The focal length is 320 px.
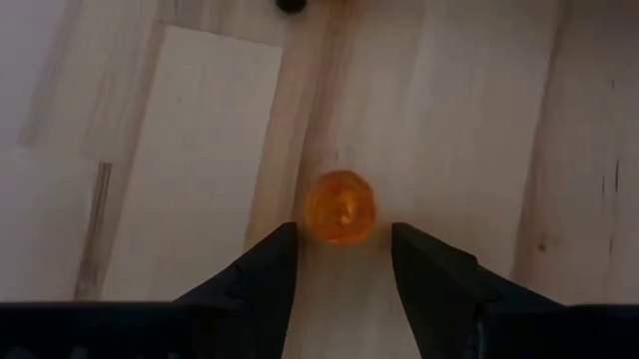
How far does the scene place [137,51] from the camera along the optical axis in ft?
0.363

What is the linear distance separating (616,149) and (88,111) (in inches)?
7.30

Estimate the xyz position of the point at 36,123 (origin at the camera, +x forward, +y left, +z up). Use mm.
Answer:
(109, 97, 20)

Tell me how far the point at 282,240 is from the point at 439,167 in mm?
61

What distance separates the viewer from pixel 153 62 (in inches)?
4.35

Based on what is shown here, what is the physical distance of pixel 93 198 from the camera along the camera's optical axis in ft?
0.359

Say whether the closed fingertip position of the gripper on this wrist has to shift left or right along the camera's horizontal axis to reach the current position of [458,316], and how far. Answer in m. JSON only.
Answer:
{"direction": "right", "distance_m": 0.018}

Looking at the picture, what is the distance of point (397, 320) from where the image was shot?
11.1 cm

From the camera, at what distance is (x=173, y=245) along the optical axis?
0.110 m

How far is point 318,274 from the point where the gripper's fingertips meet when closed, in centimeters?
1.7

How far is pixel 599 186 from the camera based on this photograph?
0.113m

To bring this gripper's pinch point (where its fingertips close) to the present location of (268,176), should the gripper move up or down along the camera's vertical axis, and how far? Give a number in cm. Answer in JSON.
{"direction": "up", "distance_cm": 2.1}

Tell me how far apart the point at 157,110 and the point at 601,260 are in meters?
0.164

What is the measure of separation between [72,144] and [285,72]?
77 mm

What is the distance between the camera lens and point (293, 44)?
0.367 feet

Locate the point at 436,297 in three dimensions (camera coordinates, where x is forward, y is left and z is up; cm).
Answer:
(7.5, -2.7, -2.7)

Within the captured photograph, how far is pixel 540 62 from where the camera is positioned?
11.4 centimetres

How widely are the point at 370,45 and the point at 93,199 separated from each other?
10.9 centimetres

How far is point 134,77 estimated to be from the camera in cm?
11.0

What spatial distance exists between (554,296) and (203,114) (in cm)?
13.8

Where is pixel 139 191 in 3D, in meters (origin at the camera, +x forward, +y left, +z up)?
(0.110, 0.062, -0.003)

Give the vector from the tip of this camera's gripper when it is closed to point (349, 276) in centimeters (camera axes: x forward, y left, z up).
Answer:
(0.1, 0.0, -1.3)
